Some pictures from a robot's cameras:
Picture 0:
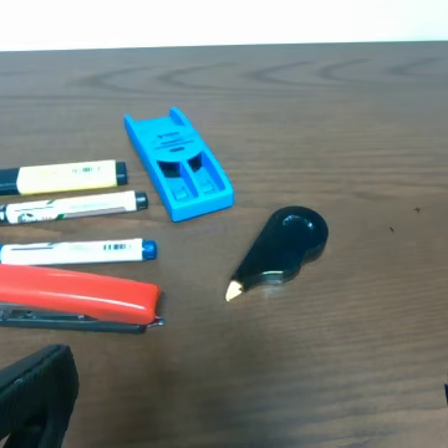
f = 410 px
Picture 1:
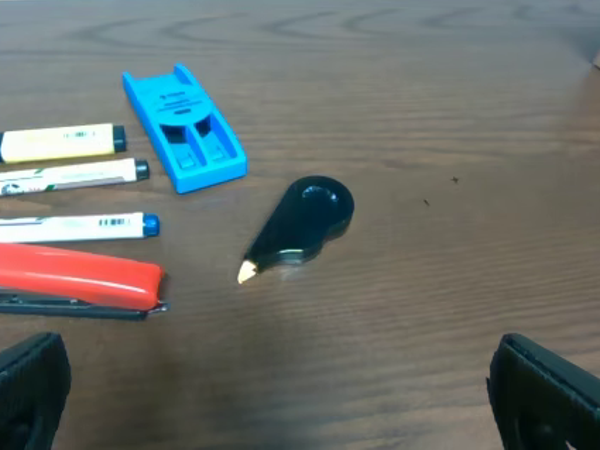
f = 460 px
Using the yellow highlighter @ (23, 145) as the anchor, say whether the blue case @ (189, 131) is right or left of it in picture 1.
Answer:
right
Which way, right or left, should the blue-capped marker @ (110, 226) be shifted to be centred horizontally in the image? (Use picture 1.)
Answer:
right
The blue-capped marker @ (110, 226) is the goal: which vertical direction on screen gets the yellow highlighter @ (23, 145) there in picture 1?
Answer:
down
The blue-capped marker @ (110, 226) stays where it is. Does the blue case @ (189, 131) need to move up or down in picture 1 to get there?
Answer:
down
